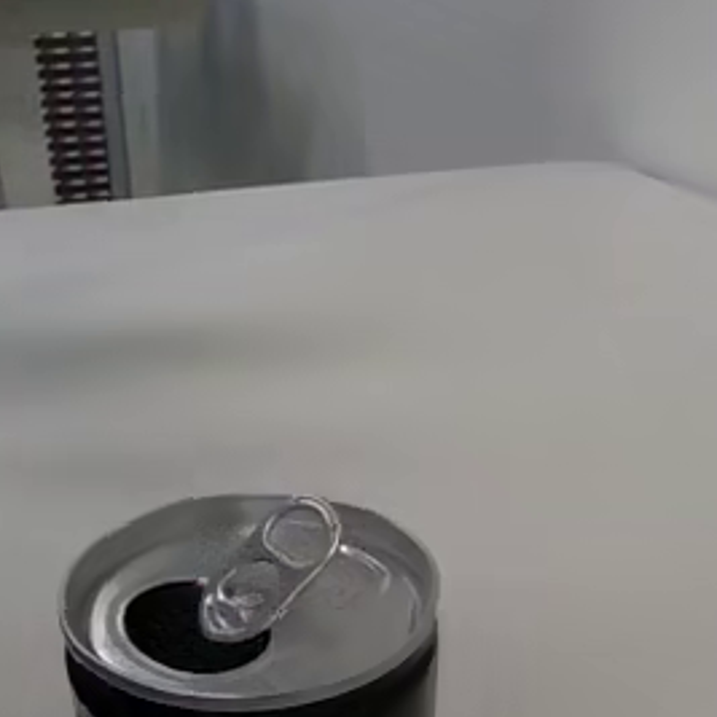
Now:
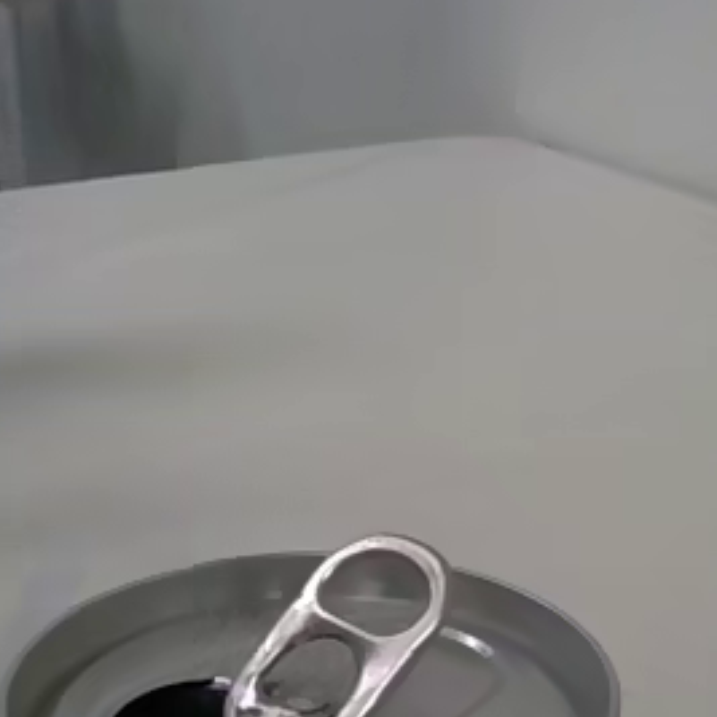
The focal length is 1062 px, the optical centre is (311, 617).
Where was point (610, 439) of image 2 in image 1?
[652, 430]
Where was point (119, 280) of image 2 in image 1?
[232, 279]
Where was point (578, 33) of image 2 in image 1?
[679, 69]
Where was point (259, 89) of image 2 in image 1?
[382, 115]
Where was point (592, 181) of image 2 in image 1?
[682, 208]
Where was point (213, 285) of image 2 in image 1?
[315, 287]
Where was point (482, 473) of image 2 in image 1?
[530, 451]
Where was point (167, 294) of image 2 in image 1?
[274, 292]
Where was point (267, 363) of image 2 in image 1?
[354, 353]
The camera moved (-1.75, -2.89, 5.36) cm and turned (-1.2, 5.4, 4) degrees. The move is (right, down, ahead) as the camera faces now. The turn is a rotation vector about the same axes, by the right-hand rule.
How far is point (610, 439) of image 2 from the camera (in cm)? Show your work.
In image 1: (652, 430)
Lens distortion: small
With the camera's turn undone = (652, 430) rotated by (1.2, -5.4, -4) degrees = (532, 392)
Disparity in x = 532 - 610 = -78 px
Pixels from centre = 532 - 311 = 221 px
Depth = (focal length * move right - pixels from centre * move ahead) / disparity = (1062 * (-1.75) - 221 * 5.36) / (-78) = (-1858.5 - 1184.56) / (-78) = -3043.06 / (-78) = 39.0 cm
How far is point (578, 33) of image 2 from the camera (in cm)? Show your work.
In image 1: (679, 69)
Lens distortion: too large to triangulate
Depth ~ 72.7 cm
